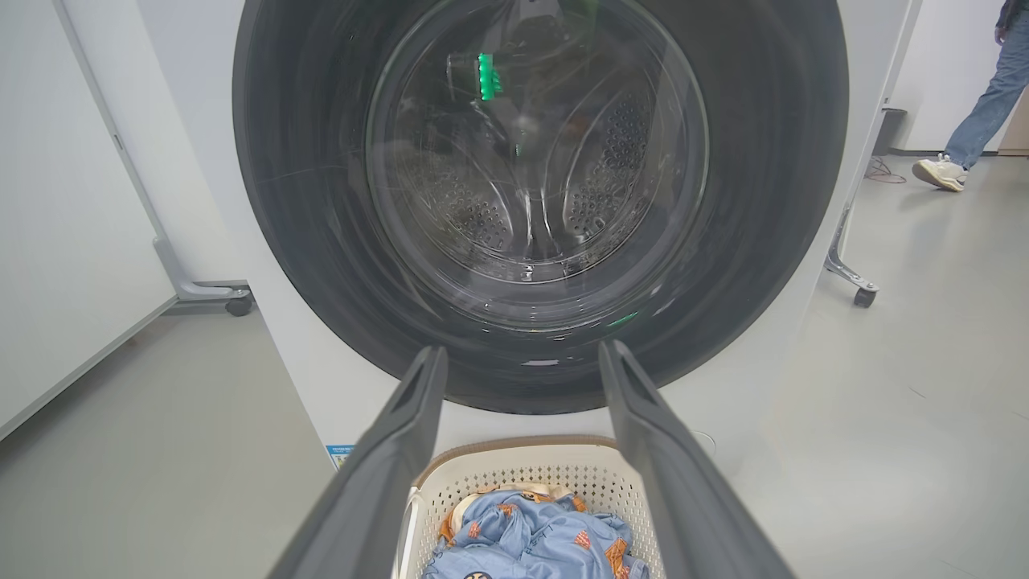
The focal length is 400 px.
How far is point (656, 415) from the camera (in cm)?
8.1
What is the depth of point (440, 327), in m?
0.416
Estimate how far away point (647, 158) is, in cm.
37.5
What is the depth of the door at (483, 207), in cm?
33.7
